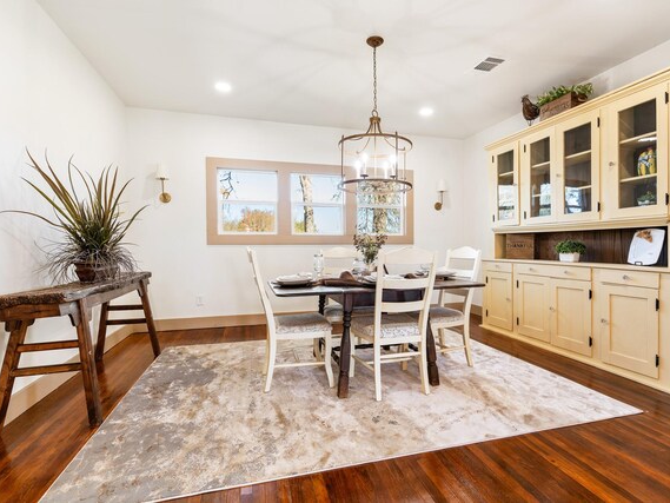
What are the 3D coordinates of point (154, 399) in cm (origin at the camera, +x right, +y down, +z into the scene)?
(-123, 102, 246)

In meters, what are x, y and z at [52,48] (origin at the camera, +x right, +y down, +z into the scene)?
(-2.14, -1.54, 2.76)

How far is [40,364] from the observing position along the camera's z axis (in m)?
2.58

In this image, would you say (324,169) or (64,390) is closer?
(64,390)

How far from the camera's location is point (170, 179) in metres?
4.49

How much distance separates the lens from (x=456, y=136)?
5.35 m

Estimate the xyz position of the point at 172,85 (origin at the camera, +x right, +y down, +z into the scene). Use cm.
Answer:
(-170, -174, 375)

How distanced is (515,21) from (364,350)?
3.01m

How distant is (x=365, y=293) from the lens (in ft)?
8.25

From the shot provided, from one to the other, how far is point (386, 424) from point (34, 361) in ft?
8.01

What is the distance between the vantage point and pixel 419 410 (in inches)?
86.5

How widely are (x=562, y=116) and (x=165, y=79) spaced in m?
3.96

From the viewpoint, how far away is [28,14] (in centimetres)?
247

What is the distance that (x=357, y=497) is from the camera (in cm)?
146

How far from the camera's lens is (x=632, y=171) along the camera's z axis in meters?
2.72

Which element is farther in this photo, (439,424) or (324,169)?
(324,169)

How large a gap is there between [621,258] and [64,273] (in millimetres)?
4688

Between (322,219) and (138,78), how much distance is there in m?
2.64

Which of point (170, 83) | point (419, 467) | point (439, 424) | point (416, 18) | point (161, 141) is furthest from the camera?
point (161, 141)

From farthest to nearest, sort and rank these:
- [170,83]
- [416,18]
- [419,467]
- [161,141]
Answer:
[161,141], [170,83], [416,18], [419,467]

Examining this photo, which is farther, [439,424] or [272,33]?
[272,33]

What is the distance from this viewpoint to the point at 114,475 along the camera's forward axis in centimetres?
166

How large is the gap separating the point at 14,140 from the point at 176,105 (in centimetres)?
224
